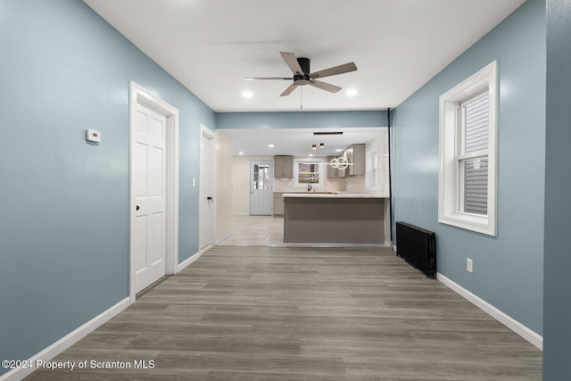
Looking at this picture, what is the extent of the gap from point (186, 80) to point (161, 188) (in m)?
1.47

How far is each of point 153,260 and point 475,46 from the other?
4.09 m

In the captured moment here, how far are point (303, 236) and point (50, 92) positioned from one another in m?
4.32

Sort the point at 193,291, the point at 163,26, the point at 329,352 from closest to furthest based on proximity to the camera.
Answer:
the point at 329,352, the point at 163,26, the point at 193,291

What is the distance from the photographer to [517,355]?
6.14 feet

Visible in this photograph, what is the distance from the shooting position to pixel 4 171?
1.52 m

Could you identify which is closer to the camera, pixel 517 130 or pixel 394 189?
pixel 517 130

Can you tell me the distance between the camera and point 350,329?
7.22ft

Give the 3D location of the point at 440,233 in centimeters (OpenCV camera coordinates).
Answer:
(189, 52, 337)

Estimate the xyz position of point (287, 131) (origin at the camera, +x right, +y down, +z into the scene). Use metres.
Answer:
(0.04, -1.14, 5.35)

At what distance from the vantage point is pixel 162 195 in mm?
3424

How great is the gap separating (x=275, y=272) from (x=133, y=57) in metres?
2.92

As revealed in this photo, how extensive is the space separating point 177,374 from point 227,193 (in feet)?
15.0

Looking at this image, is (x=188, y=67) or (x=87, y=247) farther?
(x=188, y=67)

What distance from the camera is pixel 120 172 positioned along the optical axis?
2494 mm

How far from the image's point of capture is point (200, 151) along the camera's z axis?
441 centimetres

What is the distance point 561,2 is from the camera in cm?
83

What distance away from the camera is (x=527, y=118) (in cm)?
207

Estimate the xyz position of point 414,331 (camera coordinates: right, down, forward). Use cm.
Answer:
(101, 111, 217)

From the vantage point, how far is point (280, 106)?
4.84 metres

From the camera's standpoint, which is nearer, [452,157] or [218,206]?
[452,157]

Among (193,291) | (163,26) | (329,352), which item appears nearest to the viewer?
(329,352)

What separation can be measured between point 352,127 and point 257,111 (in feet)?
5.92
